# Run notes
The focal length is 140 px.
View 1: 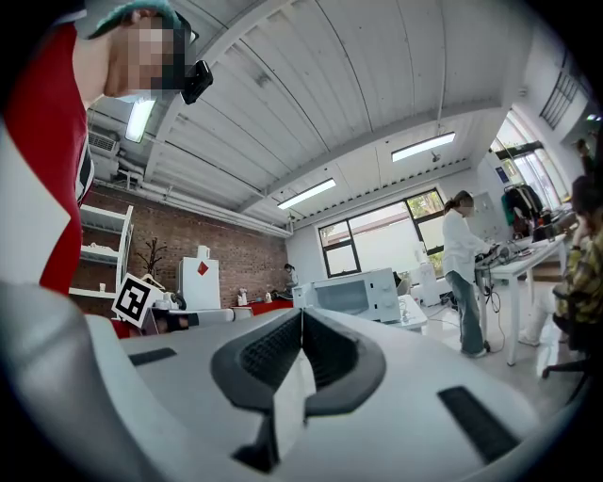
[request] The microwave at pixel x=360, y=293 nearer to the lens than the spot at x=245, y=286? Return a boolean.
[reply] true
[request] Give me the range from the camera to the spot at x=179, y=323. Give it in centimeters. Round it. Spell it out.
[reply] fifteen centimetres
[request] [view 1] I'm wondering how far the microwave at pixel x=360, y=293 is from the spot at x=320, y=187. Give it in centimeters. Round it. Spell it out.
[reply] one hundred ninety-four centimetres
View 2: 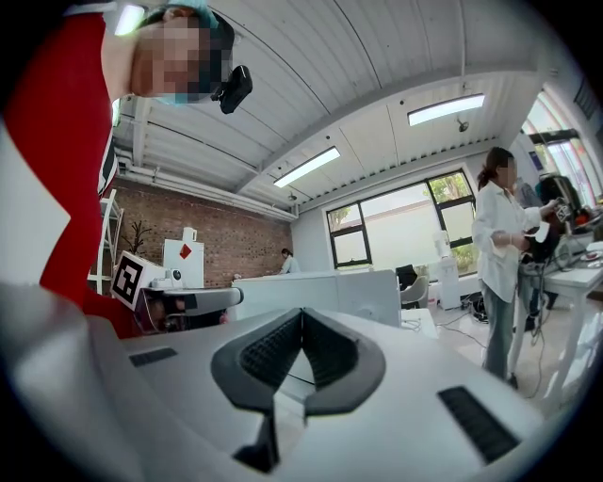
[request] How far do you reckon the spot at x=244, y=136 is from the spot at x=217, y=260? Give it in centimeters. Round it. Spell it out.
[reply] two hundred eight centimetres
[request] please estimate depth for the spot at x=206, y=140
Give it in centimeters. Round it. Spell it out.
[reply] one hundred fifty centimetres
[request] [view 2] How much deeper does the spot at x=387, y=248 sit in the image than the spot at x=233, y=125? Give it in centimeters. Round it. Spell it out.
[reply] one hundred thirty-eight centimetres
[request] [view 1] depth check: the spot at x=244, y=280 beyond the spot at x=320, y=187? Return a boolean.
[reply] true
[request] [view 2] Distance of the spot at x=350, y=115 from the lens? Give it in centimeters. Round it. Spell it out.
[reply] one hundred twenty-six centimetres
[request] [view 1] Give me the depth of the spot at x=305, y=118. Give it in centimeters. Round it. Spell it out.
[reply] one hundred forty-four centimetres
